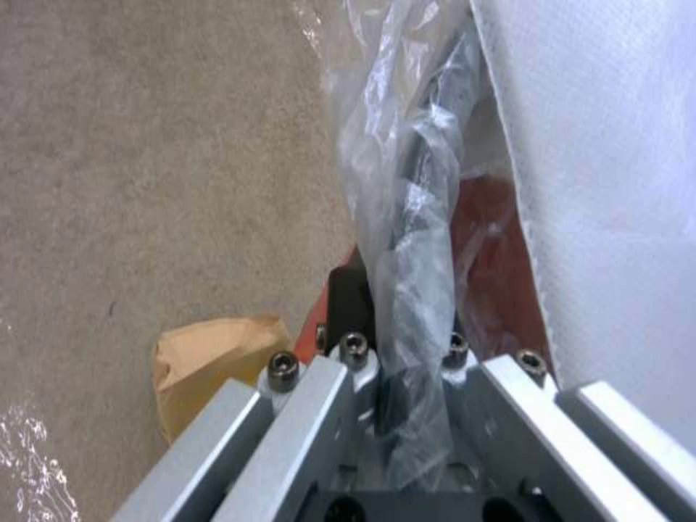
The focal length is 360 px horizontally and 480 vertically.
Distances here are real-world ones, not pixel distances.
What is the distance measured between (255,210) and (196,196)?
0.267 ft

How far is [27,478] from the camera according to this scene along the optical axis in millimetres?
348

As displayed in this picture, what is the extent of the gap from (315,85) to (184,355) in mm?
411

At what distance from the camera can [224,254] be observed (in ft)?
1.586

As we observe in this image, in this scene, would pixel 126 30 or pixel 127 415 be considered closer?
pixel 127 415

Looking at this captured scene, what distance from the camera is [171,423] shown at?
0.346 metres

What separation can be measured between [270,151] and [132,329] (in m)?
0.268

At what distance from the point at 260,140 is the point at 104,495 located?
1.286ft

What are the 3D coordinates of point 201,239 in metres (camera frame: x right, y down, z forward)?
(-0.197, -0.019, 0.479)

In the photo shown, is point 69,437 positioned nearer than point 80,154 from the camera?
Yes

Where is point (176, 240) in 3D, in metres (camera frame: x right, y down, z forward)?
(-0.226, -0.017, 0.468)

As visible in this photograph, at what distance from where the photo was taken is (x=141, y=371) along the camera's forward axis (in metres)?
0.409

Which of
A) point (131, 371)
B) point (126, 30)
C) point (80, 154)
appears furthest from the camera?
point (126, 30)

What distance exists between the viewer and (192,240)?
47.5cm

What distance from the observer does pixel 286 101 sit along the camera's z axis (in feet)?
1.944

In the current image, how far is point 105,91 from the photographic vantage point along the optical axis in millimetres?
492

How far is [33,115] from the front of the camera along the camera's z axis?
0.452 metres

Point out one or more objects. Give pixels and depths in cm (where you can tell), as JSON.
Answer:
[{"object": "brown paper bag", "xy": [209, 357], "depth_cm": 36.4}, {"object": "liner", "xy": [405, 218]}]
